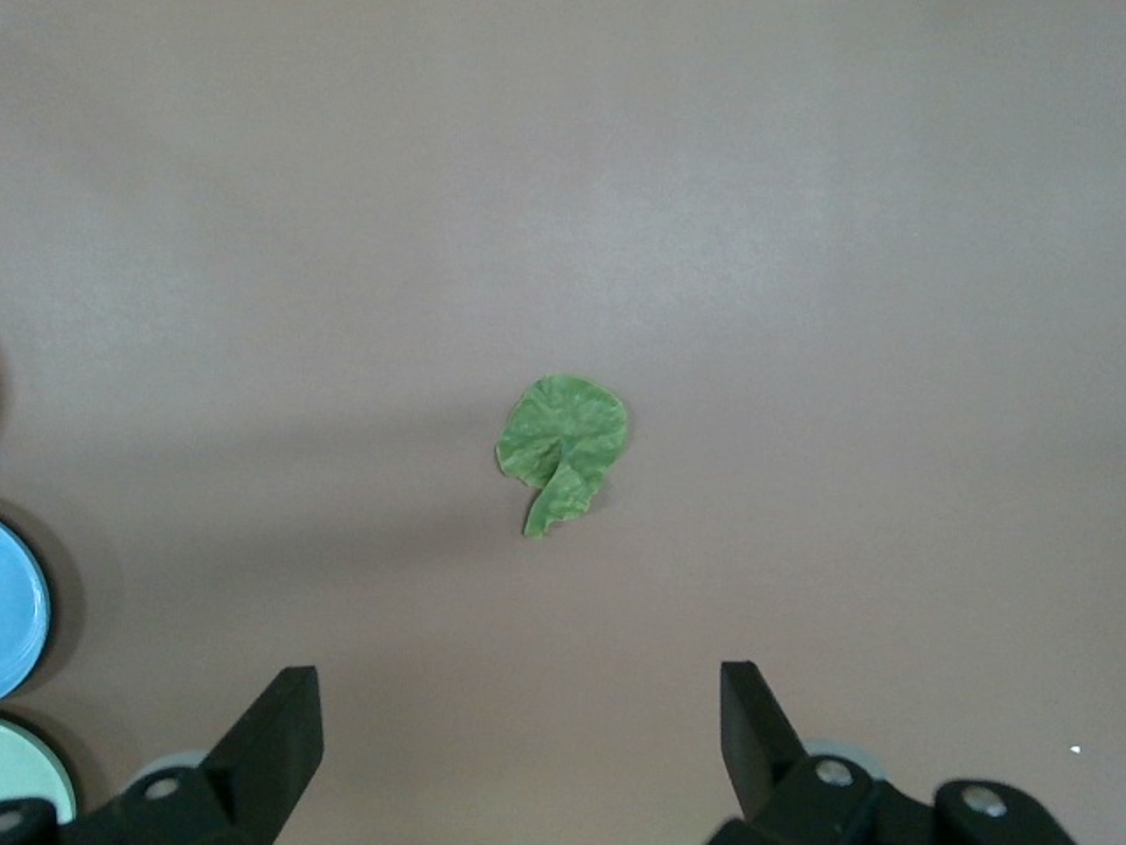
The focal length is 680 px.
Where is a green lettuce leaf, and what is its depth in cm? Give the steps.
Location: (560, 444)
Edges: (506, 428), (602, 483)
Apparent size = sqrt((602 - 506)^2 + (483 - 428)^2) = 111 px
Actual size: about 9.7 cm
Depth = focal length * actual size / apparent size = 680 * 9.7 / 111 = 59.4 cm
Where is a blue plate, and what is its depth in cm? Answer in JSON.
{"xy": [32, 608], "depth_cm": 60.1}
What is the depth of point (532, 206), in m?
0.566
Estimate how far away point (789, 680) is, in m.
0.630
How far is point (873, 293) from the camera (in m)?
0.578
